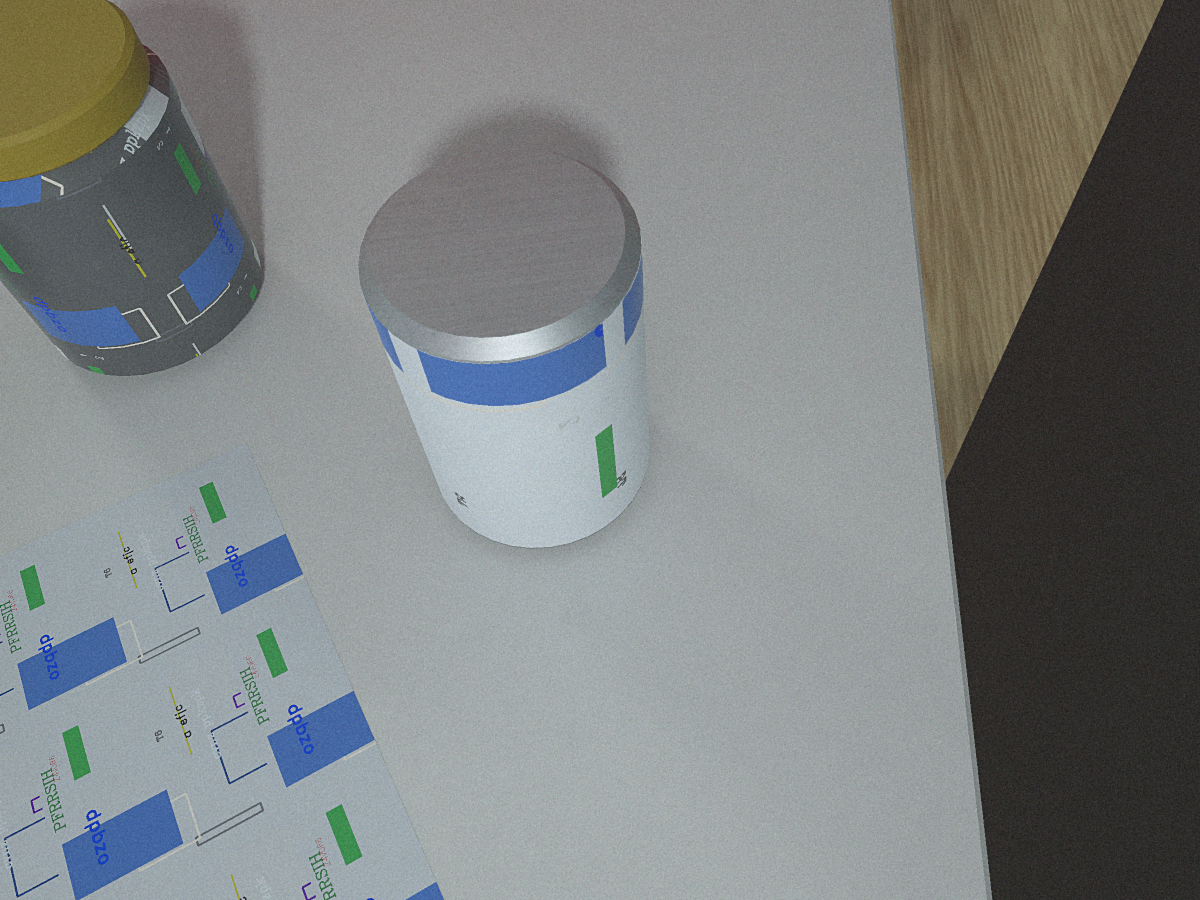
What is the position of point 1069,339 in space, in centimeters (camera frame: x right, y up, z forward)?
(27.5, 6.5, 59.6)

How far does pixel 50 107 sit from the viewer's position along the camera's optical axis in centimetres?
29.7

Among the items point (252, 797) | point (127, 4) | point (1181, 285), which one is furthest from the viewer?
point (127, 4)

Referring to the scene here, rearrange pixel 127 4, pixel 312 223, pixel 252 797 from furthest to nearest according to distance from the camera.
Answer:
pixel 127 4 → pixel 312 223 → pixel 252 797

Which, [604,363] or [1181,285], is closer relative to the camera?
[604,363]

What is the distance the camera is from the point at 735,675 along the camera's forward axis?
310mm

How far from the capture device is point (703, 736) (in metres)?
0.301

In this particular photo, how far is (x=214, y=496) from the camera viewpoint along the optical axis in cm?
35.5

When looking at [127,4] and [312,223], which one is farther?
[127,4]

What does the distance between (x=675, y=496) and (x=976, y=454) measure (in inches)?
20.24

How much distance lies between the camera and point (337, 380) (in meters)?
0.378

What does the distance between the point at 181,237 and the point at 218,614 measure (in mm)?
128

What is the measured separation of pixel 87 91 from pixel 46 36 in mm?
34

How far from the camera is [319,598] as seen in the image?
1.089ft

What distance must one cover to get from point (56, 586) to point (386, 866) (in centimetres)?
15.1

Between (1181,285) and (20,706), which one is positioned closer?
(20,706)

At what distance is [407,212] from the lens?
0.268m

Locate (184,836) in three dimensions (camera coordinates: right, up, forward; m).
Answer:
(-0.120, -0.112, 0.294)

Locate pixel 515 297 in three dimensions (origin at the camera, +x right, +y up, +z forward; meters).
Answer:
(-0.021, 0.038, 0.251)

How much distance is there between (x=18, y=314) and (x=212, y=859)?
239 millimetres

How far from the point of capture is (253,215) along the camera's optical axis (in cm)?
42.7

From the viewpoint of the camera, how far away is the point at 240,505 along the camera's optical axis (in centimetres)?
35.2

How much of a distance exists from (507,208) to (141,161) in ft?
0.434
